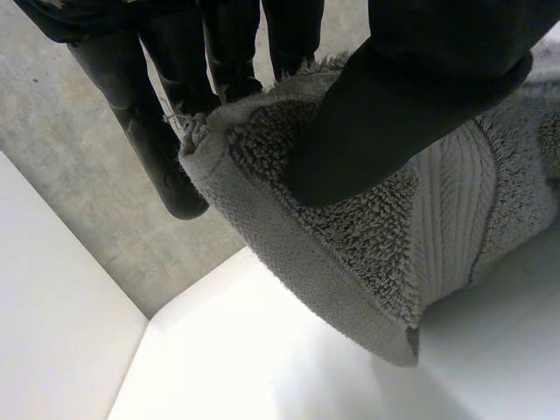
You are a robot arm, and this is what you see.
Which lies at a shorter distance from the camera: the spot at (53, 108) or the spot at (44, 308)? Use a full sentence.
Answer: For the spot at (53, 108) versus the spot at (44, 308), closer to the camera is the spot at (44, 308).
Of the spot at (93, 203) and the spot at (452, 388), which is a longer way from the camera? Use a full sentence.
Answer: Between the spot at (93, 203) and the spot at (452, 388), the one lying at greater depth is the spot at (93, 203).
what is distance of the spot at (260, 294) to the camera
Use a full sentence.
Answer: Looking through the camera, the spot at (260, 294) is about 448 millimeters away.
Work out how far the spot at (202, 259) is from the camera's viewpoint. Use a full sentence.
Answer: From the viewpoint of this photo, the spot at (202, 259) is 701 millimeters away.
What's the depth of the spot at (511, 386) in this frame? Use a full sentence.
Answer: Seen from the camera, the spot at (511, 386) lies at a depth of 161 millimeters.
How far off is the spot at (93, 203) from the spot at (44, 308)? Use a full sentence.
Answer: The Euclidean distance from the spot at (44, 308) to the spot at (93, 203) measures 246 millimeters.
